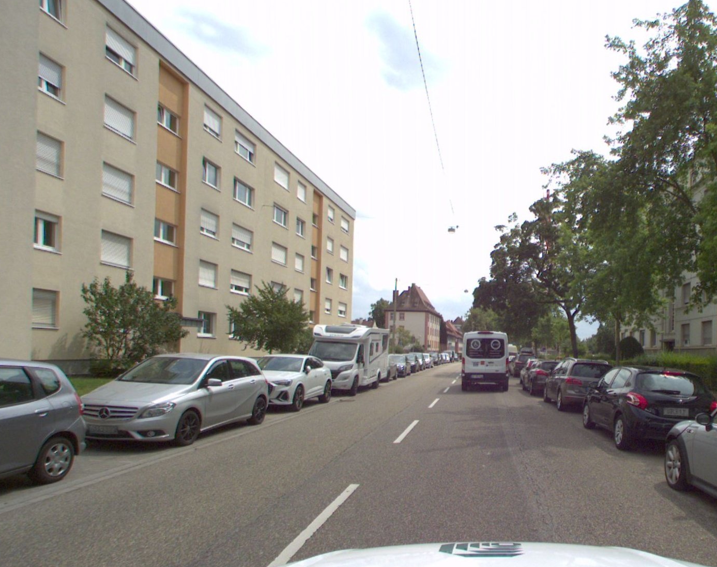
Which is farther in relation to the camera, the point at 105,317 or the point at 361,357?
the point at 105,317

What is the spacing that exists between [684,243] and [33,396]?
49.0 feet

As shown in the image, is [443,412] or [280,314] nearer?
[443,412]

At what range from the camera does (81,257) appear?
22817 millimetres

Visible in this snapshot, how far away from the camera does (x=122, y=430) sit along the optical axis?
888cm

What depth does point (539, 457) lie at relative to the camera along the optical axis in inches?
266

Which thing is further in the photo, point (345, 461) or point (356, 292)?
point (356, 292)

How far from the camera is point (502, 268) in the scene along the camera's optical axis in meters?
37.3

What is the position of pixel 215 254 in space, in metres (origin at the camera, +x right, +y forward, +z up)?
(-7.58, 31.37, 1.45)

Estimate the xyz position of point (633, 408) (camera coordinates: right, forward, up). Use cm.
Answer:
(451, 732, -198)

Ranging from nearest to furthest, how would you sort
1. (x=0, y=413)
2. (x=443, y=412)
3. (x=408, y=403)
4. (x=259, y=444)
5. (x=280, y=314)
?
(x=0, y=413)
(x=259, y=444)
(x=443, y=412)
(x=408, y=403)
(x=280, y=314)

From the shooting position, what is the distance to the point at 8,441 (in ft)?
20.9

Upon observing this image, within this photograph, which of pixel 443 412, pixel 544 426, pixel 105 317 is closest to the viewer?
pixel 544 426

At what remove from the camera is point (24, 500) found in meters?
6.16

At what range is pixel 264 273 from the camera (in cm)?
3668

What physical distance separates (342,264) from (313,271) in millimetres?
6484

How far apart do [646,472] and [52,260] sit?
21663 mm

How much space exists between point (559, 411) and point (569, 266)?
16.2 meters

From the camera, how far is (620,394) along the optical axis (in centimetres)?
759

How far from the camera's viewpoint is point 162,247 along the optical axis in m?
27.7

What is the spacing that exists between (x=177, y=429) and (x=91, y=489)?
272cm

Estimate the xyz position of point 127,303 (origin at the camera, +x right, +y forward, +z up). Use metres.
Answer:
(-8.34, 21.51, -0.93)

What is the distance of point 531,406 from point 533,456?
7532 mm
